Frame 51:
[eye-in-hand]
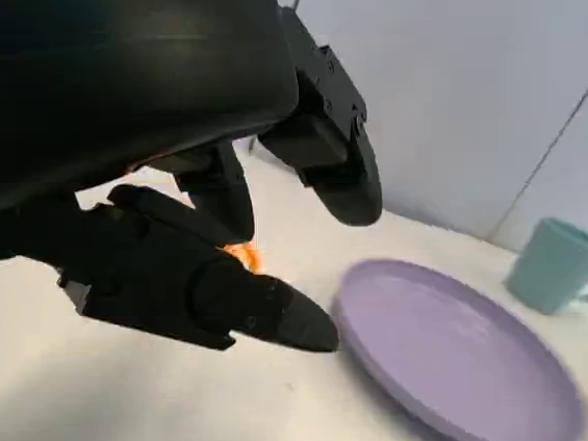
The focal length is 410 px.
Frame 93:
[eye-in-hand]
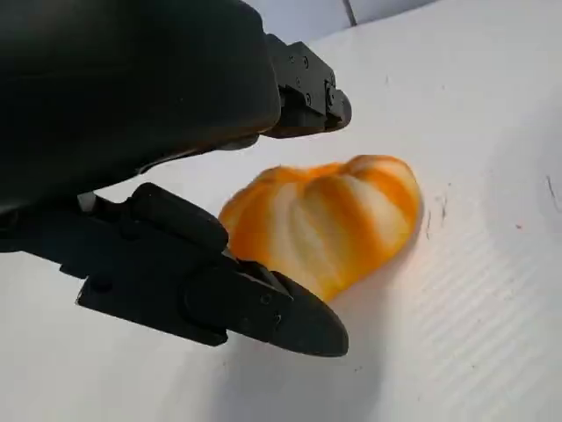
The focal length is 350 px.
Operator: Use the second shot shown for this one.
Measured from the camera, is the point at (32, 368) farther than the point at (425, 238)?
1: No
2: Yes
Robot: 2
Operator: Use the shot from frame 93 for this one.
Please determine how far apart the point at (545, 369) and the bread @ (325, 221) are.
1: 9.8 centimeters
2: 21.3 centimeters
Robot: 1
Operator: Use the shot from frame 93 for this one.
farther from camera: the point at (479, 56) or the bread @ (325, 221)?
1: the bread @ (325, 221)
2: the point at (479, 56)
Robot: 2
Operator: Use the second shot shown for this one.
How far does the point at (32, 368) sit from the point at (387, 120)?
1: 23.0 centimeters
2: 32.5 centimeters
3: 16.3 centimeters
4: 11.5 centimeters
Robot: 2
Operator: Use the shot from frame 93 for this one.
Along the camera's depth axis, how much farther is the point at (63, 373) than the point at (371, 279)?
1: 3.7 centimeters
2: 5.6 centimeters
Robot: 2
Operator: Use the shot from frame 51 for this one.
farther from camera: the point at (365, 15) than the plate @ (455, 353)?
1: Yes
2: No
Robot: 1
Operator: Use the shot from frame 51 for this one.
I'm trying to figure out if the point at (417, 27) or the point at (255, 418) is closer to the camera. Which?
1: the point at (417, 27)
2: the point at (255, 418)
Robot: 2
